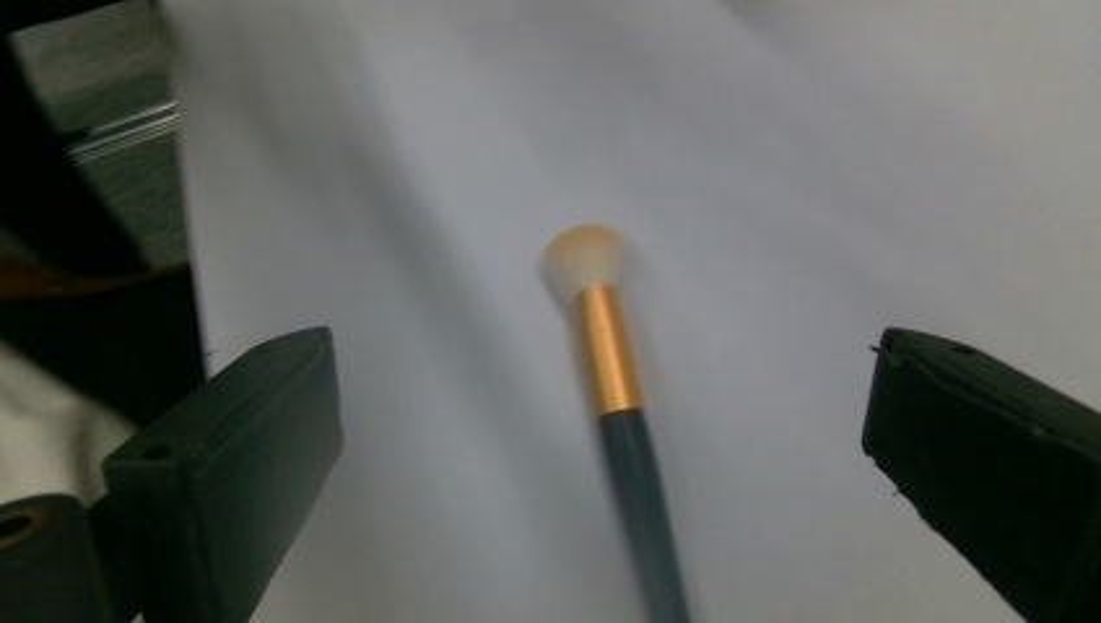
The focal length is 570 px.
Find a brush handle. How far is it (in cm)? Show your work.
Position in the image: (629, 450)
Opposite edges: (624, 523), (664, 513)
Apparent size = √((664 − 624)² + (523 − 513)²) = 41 px
Real size ≈ 1.3 cm
Depth = focal length × real size ÷ apparent size = 570 × 1.3 ÷ 41 = 18.1 cm
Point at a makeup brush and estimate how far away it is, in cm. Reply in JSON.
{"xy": [585, 247], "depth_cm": 21.1}
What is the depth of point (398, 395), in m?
0.214
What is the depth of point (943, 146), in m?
0.254
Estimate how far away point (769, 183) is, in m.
0.250
